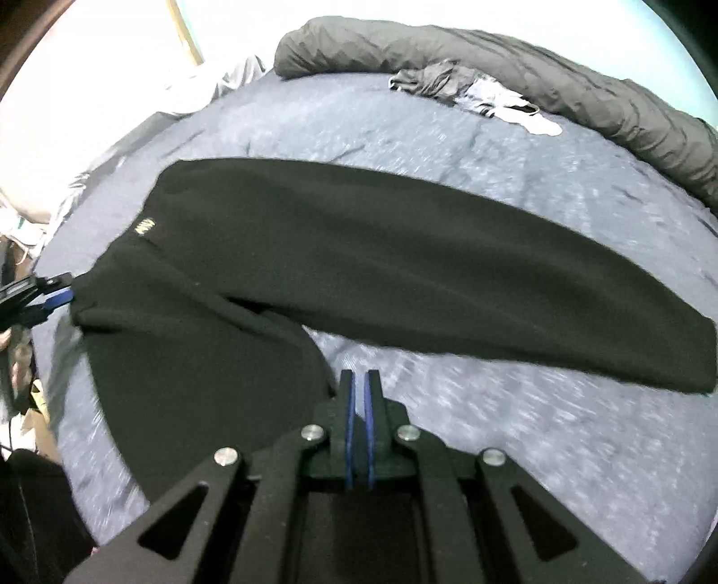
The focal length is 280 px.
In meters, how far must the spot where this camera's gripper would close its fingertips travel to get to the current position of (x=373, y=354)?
0.076

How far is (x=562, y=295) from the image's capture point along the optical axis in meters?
0.189

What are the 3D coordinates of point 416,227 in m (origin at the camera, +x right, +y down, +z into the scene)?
(0.050, -0.072, 0.232)

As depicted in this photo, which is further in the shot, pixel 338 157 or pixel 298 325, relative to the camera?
pixel 338 157

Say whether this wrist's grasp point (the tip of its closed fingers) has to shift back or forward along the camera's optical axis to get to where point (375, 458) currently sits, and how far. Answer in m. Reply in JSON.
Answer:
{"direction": "back", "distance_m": 0.057}

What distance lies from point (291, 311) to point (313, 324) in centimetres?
2.0

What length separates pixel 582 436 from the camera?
0.479ft

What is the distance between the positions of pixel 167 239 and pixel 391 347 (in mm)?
307

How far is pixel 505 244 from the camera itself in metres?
0.216

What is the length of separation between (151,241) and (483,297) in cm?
40.0

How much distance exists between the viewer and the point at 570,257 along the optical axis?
20.5 centimetres

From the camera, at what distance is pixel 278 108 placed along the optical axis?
0.534 meters

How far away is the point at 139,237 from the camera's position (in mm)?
300

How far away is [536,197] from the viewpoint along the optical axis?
0.278m

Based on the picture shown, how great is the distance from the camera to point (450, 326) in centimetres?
19.1

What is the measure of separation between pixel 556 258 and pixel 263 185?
0.324 m

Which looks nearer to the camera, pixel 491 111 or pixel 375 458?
pixel 375 458

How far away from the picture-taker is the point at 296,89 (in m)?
0.617

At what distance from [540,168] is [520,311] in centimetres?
29.3

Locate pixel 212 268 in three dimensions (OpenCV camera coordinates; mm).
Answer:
(-144, -41, 243)

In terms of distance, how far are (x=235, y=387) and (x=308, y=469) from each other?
0.485ft

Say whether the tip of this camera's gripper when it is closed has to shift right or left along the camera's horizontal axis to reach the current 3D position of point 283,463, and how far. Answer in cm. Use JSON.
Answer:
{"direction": "left", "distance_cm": 2.1}

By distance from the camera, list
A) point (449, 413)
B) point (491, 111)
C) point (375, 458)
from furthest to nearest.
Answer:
point (491, 111) > point (449, 413) > point (375, 458)

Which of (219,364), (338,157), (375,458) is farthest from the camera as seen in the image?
(338,157)

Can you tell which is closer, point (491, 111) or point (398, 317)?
point (398, 317)

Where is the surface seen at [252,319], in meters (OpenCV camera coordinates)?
(-0.086, 0.007, 0.212)

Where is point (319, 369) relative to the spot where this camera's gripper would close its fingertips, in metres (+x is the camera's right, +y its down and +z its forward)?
(-0.030, 0.006, 0.065)
